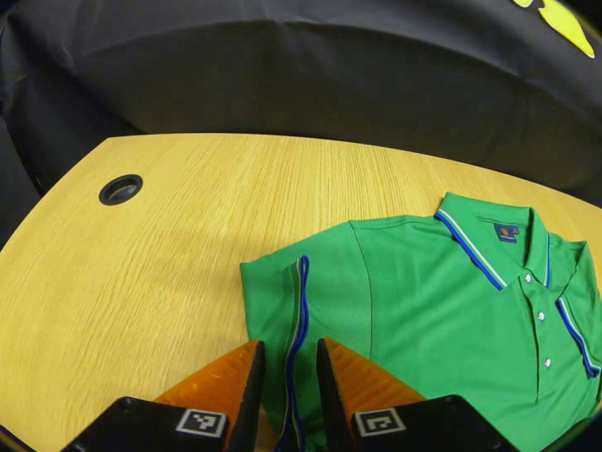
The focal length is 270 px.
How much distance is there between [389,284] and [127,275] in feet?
0.607

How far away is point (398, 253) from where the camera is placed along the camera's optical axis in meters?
0.191

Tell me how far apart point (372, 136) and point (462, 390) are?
32.4 centimetres

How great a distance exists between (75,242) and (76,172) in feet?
0.534

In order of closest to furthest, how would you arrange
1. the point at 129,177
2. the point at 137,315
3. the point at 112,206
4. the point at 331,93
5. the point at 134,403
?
the point at 134,403, the point at 137,315, the point at 112,206, the point at 129,177, the point at 331,93

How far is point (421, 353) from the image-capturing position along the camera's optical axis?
13.0cm

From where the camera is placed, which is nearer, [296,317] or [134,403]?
[134,403]

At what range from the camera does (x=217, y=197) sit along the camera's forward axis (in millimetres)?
228

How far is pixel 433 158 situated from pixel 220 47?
1.023ft

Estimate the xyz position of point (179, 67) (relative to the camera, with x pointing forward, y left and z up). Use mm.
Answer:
(250, 148, 227)

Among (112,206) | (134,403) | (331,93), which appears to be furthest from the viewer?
(331,93)

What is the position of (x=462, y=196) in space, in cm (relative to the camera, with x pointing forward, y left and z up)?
(25.0, -17.5, 3.9)

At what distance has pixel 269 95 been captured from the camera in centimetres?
28.7

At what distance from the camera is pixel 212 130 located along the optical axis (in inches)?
12.97

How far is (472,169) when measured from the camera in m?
0.312

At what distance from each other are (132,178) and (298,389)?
27.4 centimetres

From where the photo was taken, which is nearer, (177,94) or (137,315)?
(137,315)

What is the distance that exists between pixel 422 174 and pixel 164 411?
0.325 m

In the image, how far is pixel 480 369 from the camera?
0.118 meters

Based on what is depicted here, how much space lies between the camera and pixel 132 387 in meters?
0.100

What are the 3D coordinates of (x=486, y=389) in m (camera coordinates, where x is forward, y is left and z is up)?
(0.106, -0.120, -0.115)

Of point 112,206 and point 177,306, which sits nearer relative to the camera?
point 177,306

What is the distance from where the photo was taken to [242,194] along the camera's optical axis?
0.232 m
